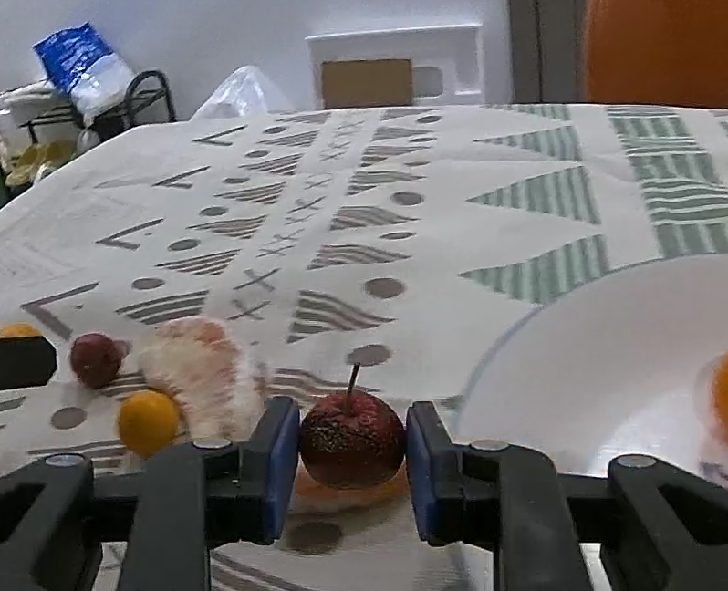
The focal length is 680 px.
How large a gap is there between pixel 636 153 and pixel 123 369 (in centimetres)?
33.2

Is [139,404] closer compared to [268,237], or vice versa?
[139,404]

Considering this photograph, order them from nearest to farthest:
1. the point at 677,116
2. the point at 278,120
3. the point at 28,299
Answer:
the point at 28,299, the point at 677,116, the point at 278,120

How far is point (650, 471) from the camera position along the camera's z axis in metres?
0.086

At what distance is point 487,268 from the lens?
1.074 ft

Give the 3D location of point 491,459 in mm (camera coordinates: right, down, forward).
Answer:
(19, 25, 99)

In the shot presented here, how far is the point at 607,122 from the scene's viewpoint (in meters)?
0.471

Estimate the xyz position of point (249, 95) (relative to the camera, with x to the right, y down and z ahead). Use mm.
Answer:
(-291, -506, 1658)

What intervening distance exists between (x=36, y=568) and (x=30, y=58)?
2.337m

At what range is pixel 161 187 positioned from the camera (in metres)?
0.473

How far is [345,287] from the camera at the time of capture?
32.5 cm

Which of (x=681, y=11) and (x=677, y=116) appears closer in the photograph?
(x=677, y=116)

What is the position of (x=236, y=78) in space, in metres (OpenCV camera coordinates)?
(-0.331, -0.560, 1.683)

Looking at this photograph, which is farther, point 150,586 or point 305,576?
point 305,576

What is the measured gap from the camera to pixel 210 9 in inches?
68.86

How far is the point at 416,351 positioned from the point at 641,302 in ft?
0.313

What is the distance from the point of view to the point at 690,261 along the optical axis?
24.5cm

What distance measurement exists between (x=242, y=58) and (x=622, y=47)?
1396mm

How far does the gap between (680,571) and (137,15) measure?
2.065 metres

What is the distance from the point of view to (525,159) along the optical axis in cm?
42.5

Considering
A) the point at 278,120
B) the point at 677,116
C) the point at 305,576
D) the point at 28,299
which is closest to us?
the point at 305,576

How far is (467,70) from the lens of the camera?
5.418 ft

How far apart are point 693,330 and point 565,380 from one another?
0.060 m
